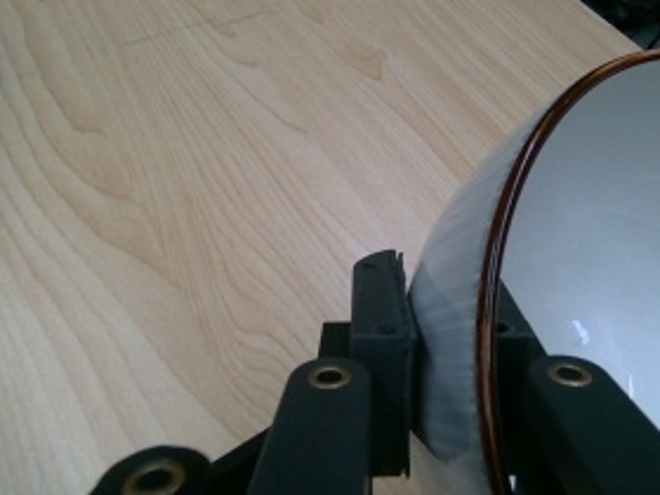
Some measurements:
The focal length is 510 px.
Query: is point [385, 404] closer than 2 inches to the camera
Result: no
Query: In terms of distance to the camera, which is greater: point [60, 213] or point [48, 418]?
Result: point [60, 213]
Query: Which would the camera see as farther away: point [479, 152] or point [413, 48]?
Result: point [413, 48]
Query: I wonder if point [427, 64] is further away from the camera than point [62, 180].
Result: yes
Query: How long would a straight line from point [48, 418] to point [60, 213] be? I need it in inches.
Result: about 4.0 inches
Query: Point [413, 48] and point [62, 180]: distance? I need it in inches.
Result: about 8.8 inches
